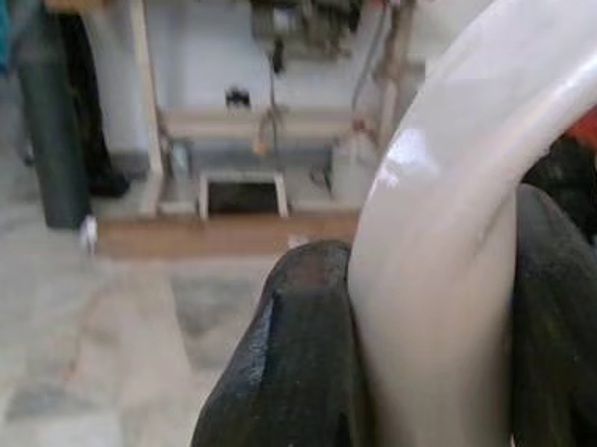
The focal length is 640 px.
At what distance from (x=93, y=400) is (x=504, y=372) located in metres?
1.13

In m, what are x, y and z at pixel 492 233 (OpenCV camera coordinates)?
(0.020, 0.001, 0.064)

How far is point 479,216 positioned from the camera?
0.206 feet

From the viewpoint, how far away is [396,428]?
7.5 cm

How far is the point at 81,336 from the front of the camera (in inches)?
49.13

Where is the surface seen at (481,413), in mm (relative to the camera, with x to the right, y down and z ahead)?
(22, 23, 73)

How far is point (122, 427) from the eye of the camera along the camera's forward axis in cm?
104.2

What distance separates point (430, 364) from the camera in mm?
70

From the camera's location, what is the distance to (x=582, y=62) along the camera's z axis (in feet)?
0.20

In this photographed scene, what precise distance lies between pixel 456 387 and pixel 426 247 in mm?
18

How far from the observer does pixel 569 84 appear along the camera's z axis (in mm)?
59

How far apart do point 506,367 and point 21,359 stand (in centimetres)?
125.7

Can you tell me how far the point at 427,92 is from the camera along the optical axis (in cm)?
7.6

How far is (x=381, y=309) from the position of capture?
0.07 meters

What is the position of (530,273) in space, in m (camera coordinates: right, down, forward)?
(0.027, 0.006, 0.071)

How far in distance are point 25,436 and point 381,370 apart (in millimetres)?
1096
